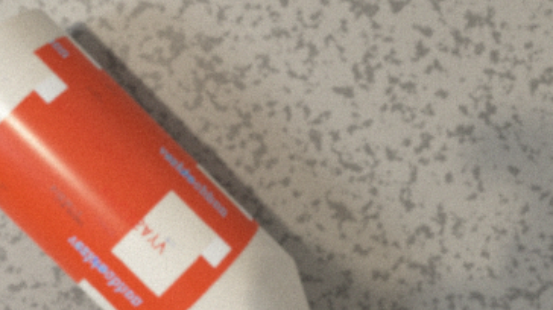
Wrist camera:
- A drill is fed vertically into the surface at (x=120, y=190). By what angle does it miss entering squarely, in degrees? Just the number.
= 19
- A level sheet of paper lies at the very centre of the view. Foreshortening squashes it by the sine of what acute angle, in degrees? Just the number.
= 86
